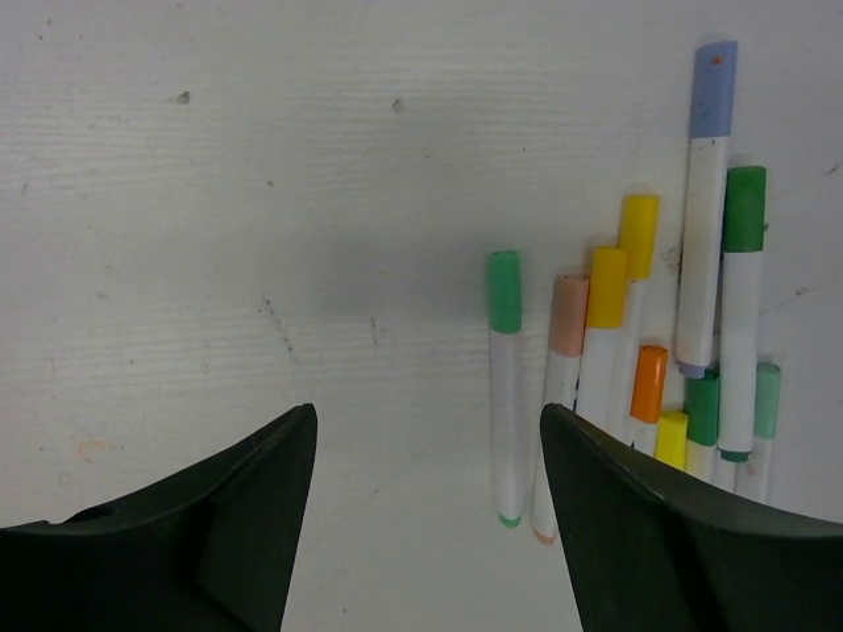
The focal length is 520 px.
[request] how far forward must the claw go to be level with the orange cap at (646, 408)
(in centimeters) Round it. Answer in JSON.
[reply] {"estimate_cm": 3}
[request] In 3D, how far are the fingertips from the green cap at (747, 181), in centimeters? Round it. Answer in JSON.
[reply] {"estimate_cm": 14}
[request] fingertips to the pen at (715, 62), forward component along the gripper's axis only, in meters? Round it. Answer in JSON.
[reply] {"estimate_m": 0.10}
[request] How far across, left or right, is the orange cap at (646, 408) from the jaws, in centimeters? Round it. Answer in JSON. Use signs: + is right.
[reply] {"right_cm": 9}
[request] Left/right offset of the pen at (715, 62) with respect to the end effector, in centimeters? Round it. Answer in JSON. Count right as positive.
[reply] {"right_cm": 10}
